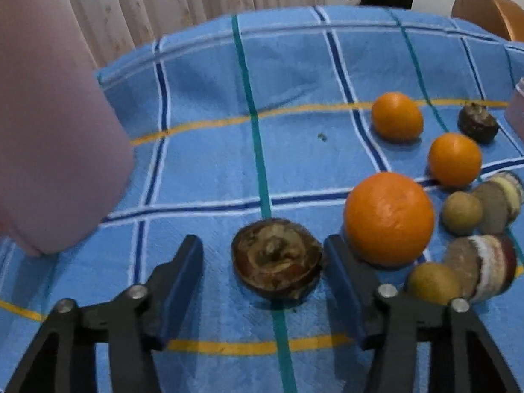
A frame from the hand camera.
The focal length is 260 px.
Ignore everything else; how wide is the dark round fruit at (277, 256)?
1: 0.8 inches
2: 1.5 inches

2

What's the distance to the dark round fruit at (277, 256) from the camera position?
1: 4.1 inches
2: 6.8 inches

1

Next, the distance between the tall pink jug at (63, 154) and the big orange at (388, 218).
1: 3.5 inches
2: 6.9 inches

2

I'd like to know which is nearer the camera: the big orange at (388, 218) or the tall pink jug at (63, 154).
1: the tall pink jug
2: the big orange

2

